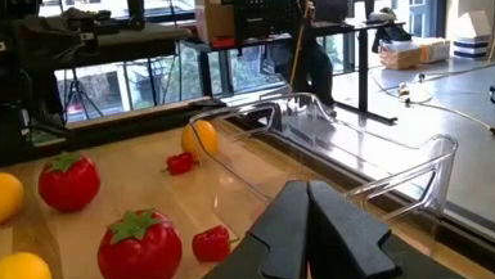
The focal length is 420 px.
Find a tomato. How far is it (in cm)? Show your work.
Position in the image: (140, 246)
Opposite edges: (99, 247), (180, 247)
Apparent size = 180 − 99 = 81 px
True size ≈ 6.5 cm
Distance = focal length × true size ÷ apparent size = 420 × 6.5 ÷ 81 = 33.7 cm
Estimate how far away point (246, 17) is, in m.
2.526
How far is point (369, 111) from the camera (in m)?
3.585
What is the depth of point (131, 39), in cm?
106.0
